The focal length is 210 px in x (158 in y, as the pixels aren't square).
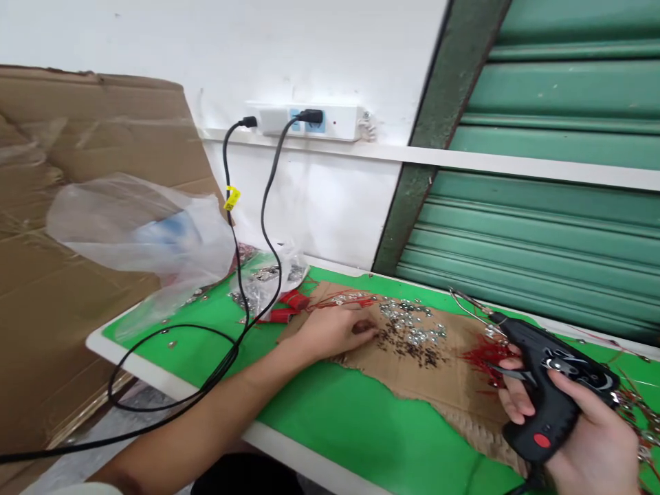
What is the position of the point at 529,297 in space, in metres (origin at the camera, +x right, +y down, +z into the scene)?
(0.435, 0.145, 0.451)

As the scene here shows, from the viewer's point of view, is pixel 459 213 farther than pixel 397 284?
No

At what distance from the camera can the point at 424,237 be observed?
1.446ft

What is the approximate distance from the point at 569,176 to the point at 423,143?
19.9cm

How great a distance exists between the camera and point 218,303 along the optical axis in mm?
451

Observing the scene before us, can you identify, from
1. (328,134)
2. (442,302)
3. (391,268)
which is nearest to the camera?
(328,134)

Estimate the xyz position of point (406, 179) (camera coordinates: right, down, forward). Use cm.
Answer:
(12.5, -14.7, 34.7)

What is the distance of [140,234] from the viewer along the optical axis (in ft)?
1.333

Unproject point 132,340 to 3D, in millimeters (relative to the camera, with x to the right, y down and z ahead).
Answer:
(-351, 221, 395)

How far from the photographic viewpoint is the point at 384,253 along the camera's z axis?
49.3 cm

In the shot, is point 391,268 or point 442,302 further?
point 391,268

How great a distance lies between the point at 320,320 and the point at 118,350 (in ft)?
1.165

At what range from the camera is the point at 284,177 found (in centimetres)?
44.6

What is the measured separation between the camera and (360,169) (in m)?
0.358

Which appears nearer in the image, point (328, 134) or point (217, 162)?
point (328, 134)

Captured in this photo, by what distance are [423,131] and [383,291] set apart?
1.256 ft

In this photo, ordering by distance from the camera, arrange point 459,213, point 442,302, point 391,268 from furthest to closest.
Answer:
1. point 391,268
2. point 442,302
3. point 459,213

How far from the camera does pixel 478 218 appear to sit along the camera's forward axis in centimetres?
37.2

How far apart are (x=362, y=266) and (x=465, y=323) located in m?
0.266

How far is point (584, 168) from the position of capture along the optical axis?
0.902ft

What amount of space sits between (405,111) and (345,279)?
401 millimetres

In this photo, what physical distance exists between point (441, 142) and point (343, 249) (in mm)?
341

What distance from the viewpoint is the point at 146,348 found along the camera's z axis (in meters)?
0.378
